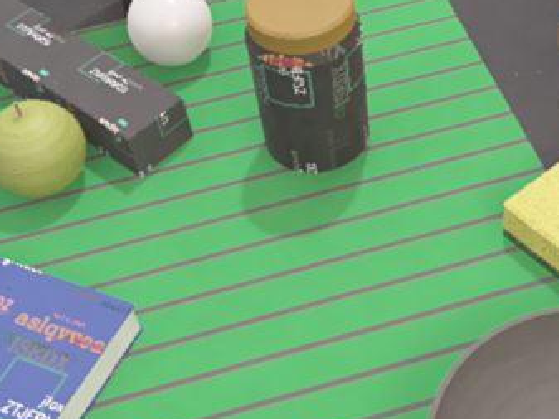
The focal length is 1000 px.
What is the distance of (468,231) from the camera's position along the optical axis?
0.578 metres

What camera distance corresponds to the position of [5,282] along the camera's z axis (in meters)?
0.568

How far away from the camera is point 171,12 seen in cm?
66.6

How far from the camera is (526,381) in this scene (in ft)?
1.613

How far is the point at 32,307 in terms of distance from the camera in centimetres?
55.4
